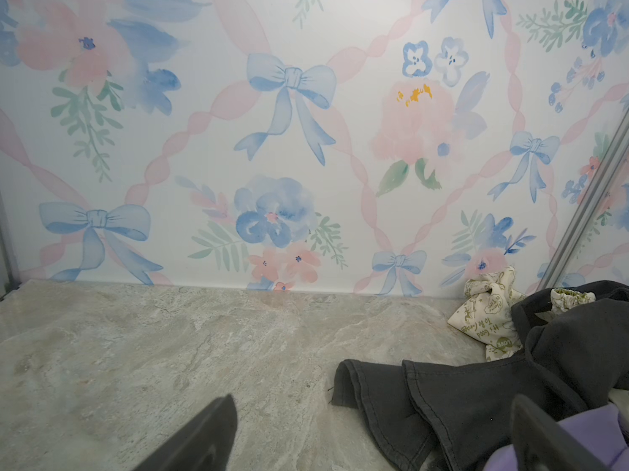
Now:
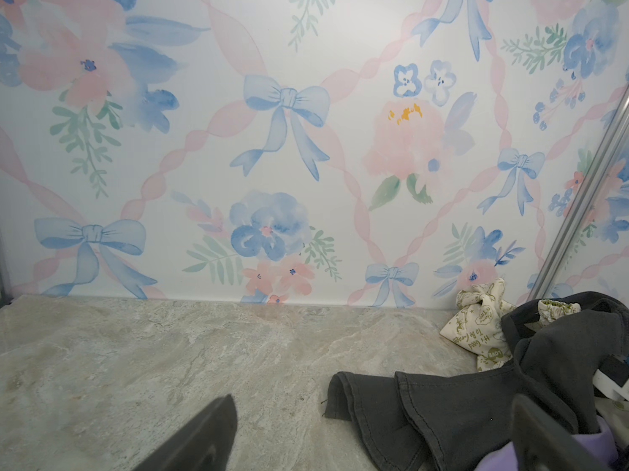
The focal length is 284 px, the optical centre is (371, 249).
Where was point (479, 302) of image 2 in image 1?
[488, 291]
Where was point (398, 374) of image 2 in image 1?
[405, 363]
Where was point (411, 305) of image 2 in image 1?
[418, 294]
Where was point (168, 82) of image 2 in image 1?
[169, 61]
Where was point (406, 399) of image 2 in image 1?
[413, 388]
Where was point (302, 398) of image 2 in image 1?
[309, 385]
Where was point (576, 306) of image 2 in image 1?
[591, 295]
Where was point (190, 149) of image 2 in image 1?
[193, 132]
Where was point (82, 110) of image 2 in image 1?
[83, 90]
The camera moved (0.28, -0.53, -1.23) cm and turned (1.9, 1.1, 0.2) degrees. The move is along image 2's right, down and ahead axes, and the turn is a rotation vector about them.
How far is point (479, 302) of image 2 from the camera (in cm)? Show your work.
In image 1: (488, 291)
Lens distortion: small
Without the rotation = (488, 291) rotated by (-1.9, -1.1, -0.2) degrees = (482, 300)
Disparity in x = 482 - 479 = 3 px, too small to triangulate
Depth ≈ 63.2 cm
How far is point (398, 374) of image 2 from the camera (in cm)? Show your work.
In image 1: (405, 363)
Lens distortion: small, but non-square pixels can throw off triangulation
Depth ≈ 45.5 cm
